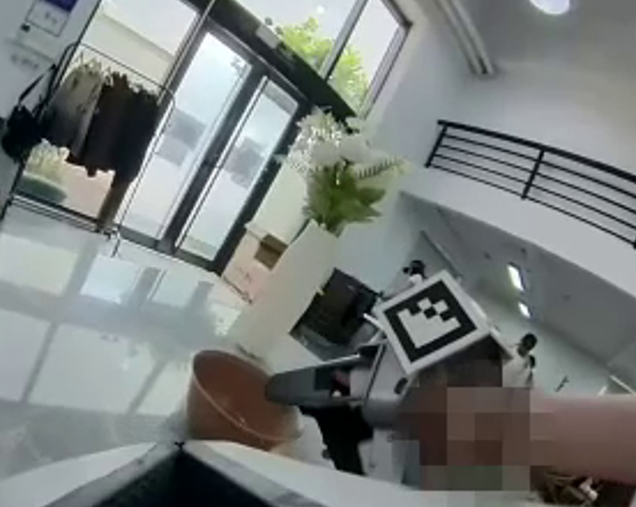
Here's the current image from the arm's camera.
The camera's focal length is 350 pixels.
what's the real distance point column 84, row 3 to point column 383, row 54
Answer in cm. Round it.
approx 407 centimeters
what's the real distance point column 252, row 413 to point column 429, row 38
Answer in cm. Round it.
approx 601 centimeters
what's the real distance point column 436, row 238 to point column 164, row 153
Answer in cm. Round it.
approx 554 centimeters
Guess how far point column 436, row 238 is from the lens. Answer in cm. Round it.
It's about 722 centimeters away.
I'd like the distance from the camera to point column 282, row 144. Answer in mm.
Point column 282, row 144 sits about 4269 millimeters away.
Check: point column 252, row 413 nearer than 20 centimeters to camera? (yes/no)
No
